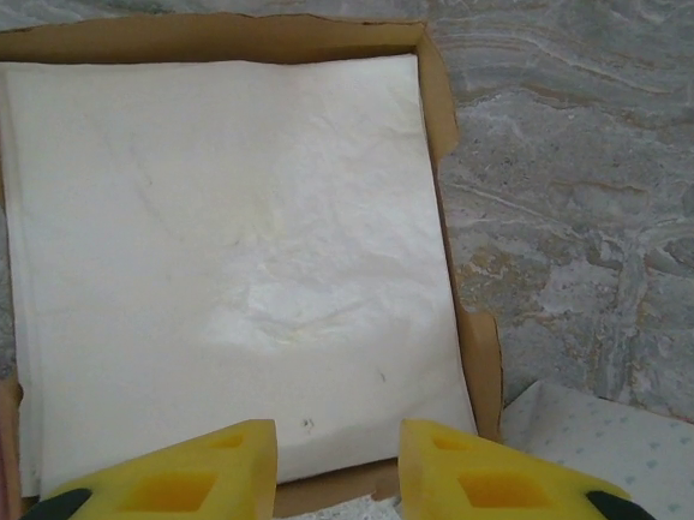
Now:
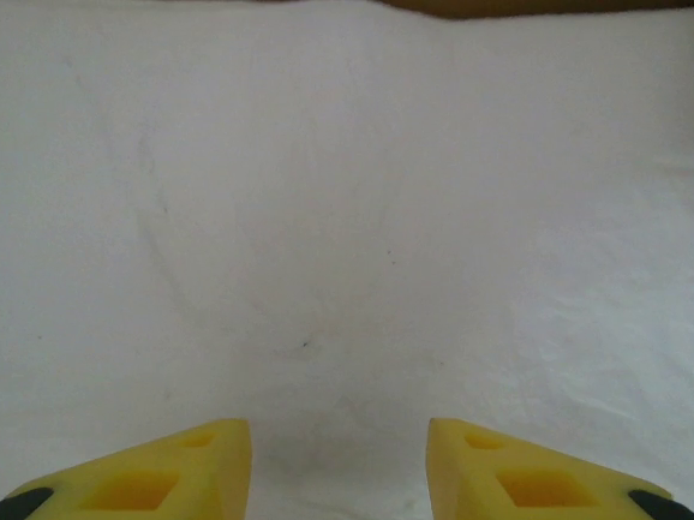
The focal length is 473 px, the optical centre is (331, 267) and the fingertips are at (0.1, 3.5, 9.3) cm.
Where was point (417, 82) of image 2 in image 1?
[277, 101]
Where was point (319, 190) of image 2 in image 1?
[234, 162]
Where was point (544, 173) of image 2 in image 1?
[347, 142]
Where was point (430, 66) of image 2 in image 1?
[283, 92]
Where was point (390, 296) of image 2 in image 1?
[277, 211]
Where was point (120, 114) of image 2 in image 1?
[115, 134]
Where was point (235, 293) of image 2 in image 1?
[196, 220]
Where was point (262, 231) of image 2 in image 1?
[206, 186]
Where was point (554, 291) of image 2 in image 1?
[357, 201]
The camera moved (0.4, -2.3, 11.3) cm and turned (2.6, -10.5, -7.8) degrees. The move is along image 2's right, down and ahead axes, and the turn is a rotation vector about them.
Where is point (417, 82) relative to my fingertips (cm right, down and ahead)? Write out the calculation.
In image 1: (277, 101)
Lens distortion: small
Without the rotation = (277, 101) rotated by (-2.6, 10.5, 7.8) degrees = (385, 125)
Shift in y = 125 − 82 = 43 px
Pixels from centre = 125 − 267 = -142 px
Depth = (focal length × move down − pixels from centre × move ahead) / shift = (473 × (-2.3) − (-142) × 11.3) / 43 = (-1087.9 − (-1604.6)) / 43 = 516.7 / 43 = 12.0 cm
Right of the camera = (x − centre x) × depth / focal length = (417 − 331) × 12.0 / 473 = 2.2 cm
Down from the camera = (y − centre y) × depth / focal length = (82 − 267) × 12.0 / 473 = -4.7 cm
From the fingertips = (right, down, depth) − fingertips = (2.2, -4.7, 12.0) − (0.1, 3.5, 9.3) = (2.1, -8.2, 2.7) cm
Between the fingers? no
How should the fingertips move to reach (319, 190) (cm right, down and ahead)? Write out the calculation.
In image 1: (234, 162)
Lens distortion: small, but the parallax is too slight for a reliable depth
Estimated depth ≈ 11.7 cm
Right of the camera = (x − centre x) × depth / focal length = (319 − 331) × 11.7 / 473 = -0.3 cm
Down from the camera = (y − centre y) × depth / focal length = (190 − 267) × 11.7 / 473 = -1.9 cm
From the fingertips = (right, down, depth) − fingertips = (-0.3, -1.9, 11.7) − (0.1, 3.5, 9.3) = (-0.4, -5.4, 2.4) cm
Between the fingers? no
